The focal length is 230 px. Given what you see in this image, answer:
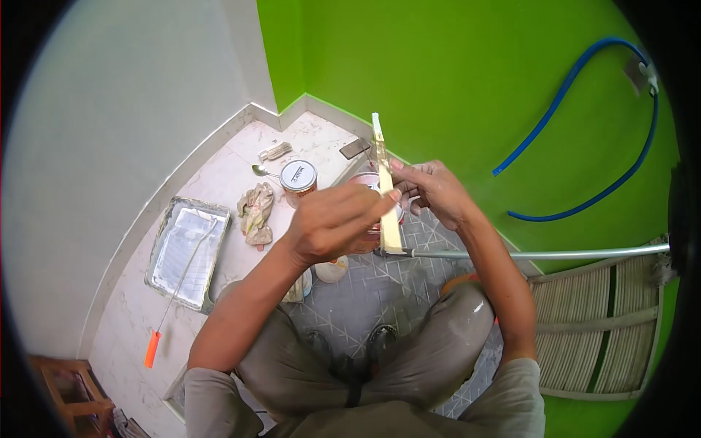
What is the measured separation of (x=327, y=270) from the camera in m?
0.584

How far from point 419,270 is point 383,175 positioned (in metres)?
0.580

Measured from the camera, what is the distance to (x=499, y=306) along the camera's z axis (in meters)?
0.283

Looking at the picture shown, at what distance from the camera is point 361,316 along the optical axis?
69.8 cm

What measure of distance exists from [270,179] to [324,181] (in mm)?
197

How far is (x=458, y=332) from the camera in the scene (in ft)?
1.018

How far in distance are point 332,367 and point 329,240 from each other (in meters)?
0.523

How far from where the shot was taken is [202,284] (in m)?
0.581

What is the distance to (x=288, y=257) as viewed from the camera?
0.888ft

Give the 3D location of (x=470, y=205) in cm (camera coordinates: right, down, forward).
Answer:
(17.0, -1.9, 26.6)

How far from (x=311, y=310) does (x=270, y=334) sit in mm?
377

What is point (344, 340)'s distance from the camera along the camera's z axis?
65.8 cm

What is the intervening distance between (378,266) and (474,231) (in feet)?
1.687

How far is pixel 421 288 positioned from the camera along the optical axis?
0.744 meters

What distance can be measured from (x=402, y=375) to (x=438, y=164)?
0.392 m

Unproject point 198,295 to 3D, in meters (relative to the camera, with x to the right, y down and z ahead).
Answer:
(-0.448, 0.235, 0.562)

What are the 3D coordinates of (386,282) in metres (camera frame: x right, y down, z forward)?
(0.152, 0.220, 0.749)

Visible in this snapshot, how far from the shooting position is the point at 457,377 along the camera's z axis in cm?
31.3
